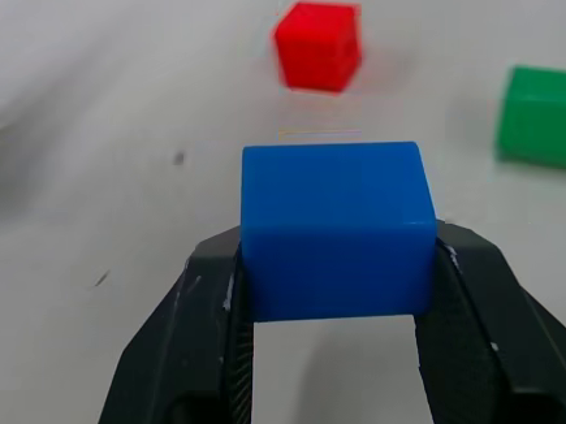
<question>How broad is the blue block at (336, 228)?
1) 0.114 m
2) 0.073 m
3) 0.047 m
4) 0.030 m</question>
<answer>4</answer>
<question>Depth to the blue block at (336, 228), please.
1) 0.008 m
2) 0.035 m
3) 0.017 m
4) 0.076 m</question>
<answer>4</answer>
